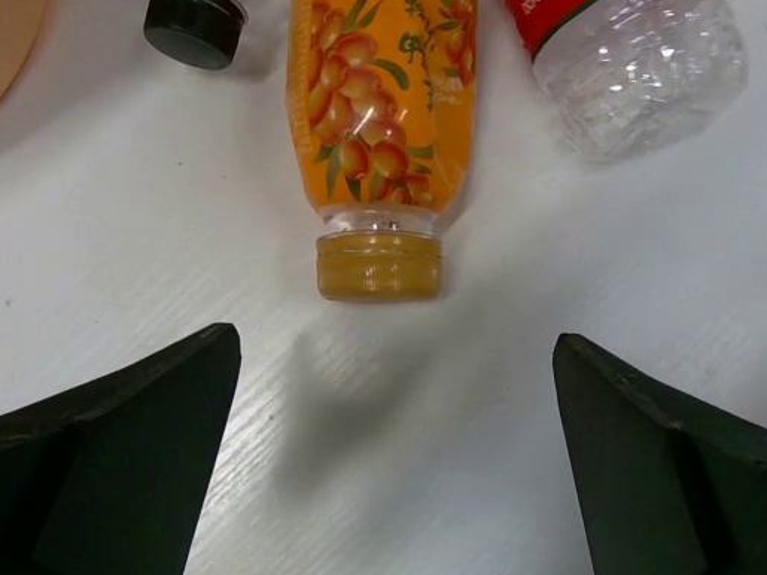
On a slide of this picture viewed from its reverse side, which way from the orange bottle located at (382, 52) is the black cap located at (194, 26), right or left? right
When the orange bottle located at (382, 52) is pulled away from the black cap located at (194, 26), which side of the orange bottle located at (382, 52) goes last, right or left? left
